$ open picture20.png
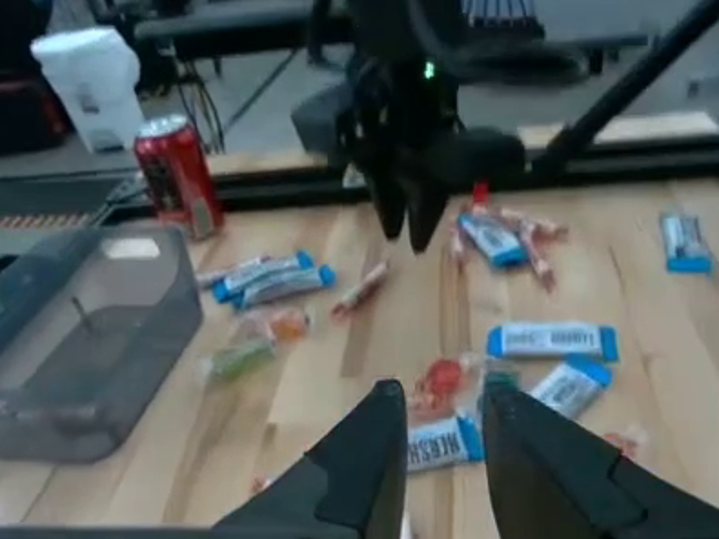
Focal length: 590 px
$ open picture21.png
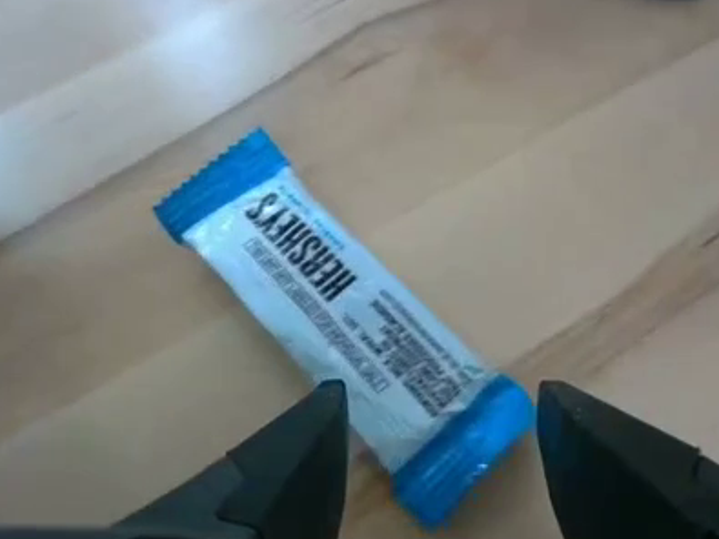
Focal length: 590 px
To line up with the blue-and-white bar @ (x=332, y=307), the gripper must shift left.
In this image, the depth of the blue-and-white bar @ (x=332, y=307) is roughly 127 millimetres.
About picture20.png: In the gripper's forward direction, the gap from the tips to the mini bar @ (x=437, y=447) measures 217 millimetres.
